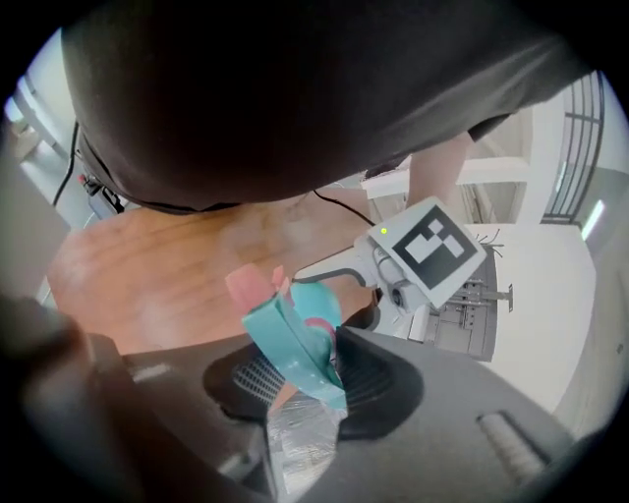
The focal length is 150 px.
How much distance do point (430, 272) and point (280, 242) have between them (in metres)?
0.308

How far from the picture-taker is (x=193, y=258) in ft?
0.707

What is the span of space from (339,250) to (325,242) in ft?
0.259

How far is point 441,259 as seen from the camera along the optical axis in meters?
0.093

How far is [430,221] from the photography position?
0.094 meters

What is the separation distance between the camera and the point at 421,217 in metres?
0.097

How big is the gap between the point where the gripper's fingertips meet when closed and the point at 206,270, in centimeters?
22.9

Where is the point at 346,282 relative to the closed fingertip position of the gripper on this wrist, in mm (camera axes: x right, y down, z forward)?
(124, 61, 451)

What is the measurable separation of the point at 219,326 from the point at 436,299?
0.339 metres

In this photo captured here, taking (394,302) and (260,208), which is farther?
(260,208)

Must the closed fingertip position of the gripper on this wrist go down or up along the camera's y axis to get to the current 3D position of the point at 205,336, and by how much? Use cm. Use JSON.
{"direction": "down", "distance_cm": 10.7}

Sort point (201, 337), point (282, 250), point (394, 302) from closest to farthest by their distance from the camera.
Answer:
point (394, 302), point (201, 337), point (282, 250)

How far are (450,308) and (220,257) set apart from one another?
171.0 cm

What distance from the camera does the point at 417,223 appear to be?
3.93 inches

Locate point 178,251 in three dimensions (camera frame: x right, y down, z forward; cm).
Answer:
(-23.1, -0.3, 19.8)

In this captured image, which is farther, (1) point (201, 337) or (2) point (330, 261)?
(1) point (201, 337)

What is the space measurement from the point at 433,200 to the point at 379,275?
83 mm

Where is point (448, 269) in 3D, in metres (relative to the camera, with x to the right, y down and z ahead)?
(0.101, 0.013, 0.091)

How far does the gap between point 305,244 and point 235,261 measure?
191mm

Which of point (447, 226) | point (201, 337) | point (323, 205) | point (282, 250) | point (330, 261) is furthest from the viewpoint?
point (323, 205)

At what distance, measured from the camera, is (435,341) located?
3.303 ft

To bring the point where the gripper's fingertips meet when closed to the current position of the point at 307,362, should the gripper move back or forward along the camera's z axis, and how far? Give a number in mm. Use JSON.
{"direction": "back", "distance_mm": 32}

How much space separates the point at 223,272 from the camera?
255 mm

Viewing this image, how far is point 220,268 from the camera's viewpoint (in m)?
0.251

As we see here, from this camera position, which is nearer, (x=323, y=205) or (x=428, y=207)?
(x=428, y=207)

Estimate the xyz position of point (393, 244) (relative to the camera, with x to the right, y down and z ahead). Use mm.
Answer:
(63, -7, 112)

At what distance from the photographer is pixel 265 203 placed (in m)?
0.317
